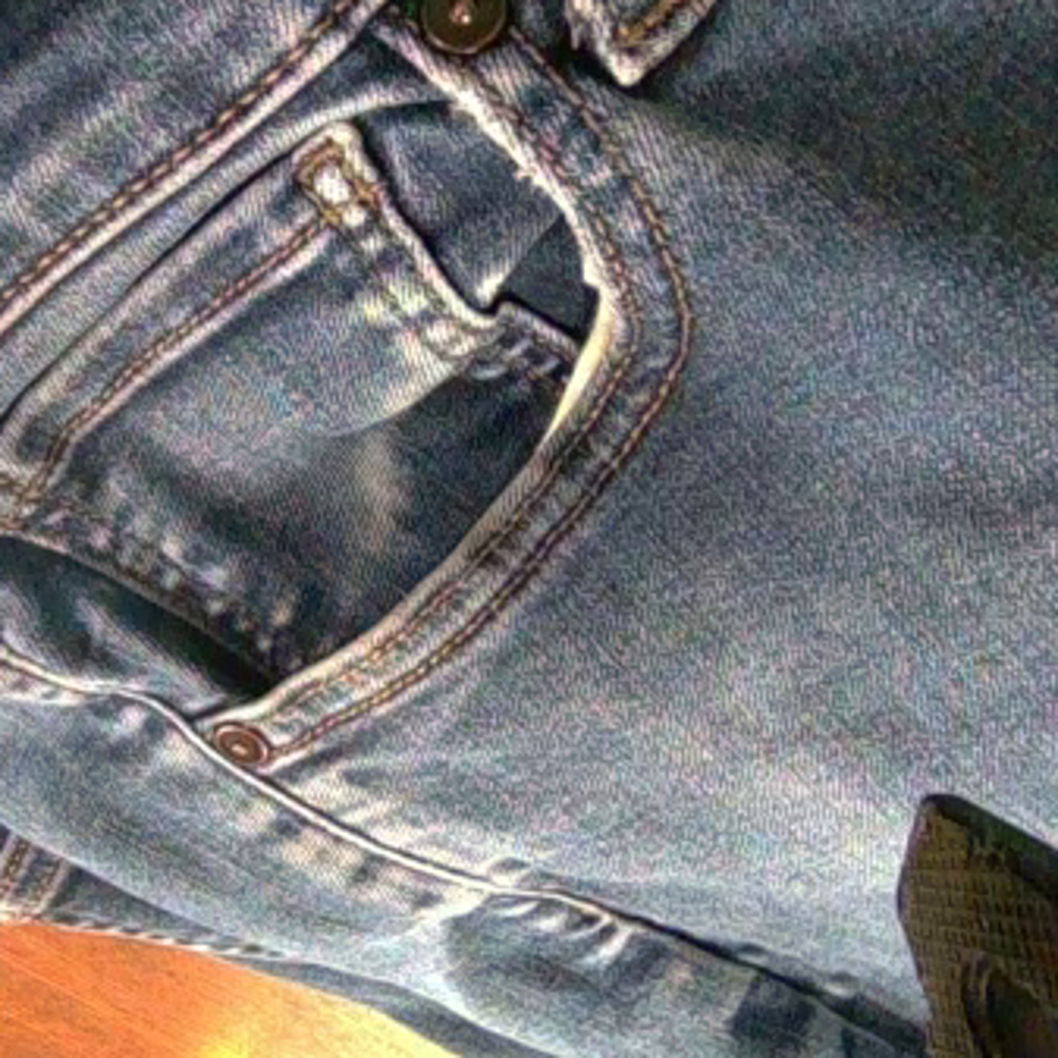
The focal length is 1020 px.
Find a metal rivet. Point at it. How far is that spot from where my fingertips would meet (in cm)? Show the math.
Where the fingertips would meet: pixel (408, 856), depth ≈ 9.5 cm
Metal rivet: pixel (466, 10), depth ≈ 14.6 cm
Forward = object depth - fingertip depth = 14.6 - 9.5 = 5.1 cm
Right of the fingertips ≈ 0.8 cm
Down from the fingertips ≈ -10.3 cm
Total distance = √(forward² + right² + down²) = √(5.1² + 0.8² + (-10.3)²) = 11.5 cm
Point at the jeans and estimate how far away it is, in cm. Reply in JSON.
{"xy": [346, 472], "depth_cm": 19.0}
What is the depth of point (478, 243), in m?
0.16
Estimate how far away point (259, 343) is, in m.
0.17
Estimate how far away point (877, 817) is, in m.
0.19
